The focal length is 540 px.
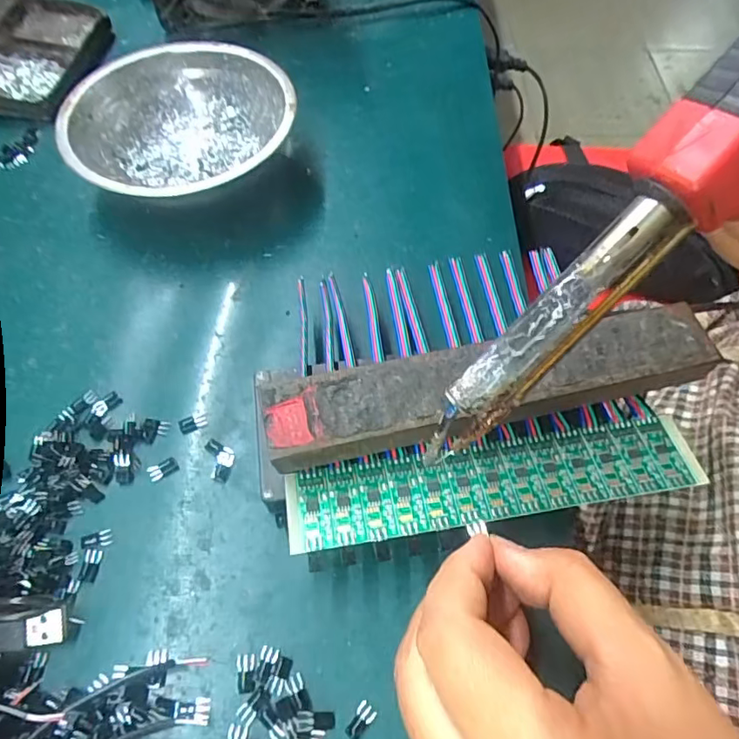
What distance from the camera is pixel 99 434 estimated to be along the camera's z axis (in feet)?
0.788

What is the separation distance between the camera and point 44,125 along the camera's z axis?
343 millimetres

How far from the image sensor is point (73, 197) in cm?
31.5

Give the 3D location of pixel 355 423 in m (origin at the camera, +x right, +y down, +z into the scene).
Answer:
(-0.005, 0.021, 0.203)

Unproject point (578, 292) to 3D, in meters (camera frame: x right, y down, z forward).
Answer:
(0.063, -0.023, 0.162)

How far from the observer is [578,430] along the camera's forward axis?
0.744ft

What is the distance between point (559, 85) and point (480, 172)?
1.476 m

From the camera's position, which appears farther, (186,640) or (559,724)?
(186,640)

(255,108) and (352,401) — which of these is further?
(255,108)

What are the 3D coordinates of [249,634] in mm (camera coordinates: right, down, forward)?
(-45, 100, 203)

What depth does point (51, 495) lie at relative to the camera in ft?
0.731

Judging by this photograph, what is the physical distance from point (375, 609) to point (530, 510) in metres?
0.071

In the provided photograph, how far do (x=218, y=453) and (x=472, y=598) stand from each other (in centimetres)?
12.9

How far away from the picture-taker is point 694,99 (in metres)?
0.149

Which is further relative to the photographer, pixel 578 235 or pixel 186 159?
pixel 578 235

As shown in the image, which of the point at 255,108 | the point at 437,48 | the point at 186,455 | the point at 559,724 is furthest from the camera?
the point at 437,48

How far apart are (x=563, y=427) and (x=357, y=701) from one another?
0.133 metres

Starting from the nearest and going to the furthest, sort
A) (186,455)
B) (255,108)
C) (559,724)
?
1. (559,724)
2. (186,455)
3. (255,108)

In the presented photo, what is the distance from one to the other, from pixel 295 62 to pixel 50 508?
12.84 inches

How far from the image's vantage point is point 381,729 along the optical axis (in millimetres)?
187

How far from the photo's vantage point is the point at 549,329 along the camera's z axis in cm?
16.6

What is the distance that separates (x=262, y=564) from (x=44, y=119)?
32.0cm

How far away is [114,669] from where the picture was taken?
0.196 m
